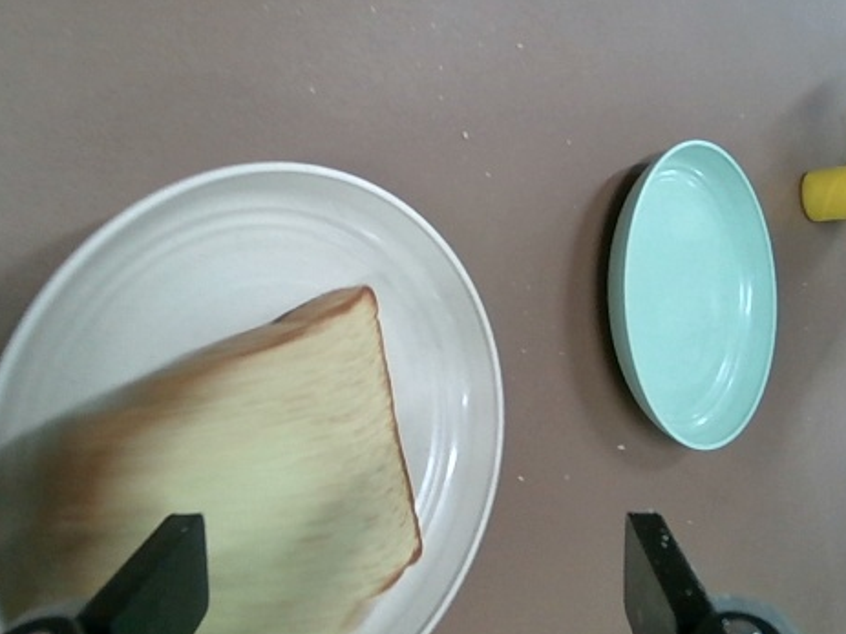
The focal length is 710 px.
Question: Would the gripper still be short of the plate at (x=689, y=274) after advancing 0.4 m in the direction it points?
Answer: No.

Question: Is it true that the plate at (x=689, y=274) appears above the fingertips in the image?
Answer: Yes.

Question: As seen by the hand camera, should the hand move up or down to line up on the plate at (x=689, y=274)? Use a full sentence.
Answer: In the camera picture, the vertical way to aim at the plate at (x=689, y=274) is up.

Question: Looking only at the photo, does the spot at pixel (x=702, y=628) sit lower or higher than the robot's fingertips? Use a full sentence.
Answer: The spot at pixel (x=702, y=628) is lower in the photo.

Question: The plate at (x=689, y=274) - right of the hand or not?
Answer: Yes.

